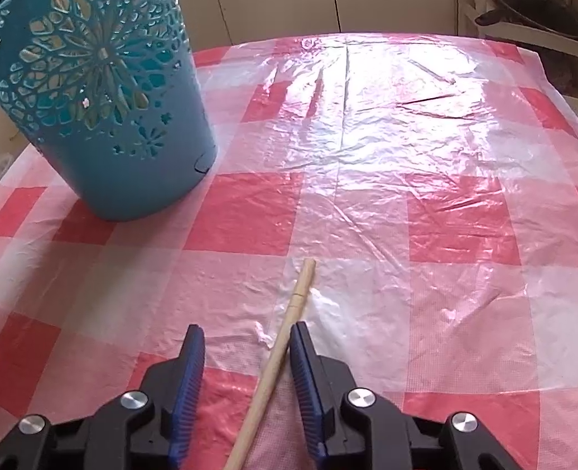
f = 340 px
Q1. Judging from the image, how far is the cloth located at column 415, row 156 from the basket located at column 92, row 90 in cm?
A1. 17.1 centimetres

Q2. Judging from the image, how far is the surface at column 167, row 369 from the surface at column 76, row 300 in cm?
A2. 10.4 centimetres

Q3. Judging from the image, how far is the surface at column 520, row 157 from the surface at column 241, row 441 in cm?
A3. 21.0 centimetres

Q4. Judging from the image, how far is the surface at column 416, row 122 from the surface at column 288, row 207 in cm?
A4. 10.7 centimetres

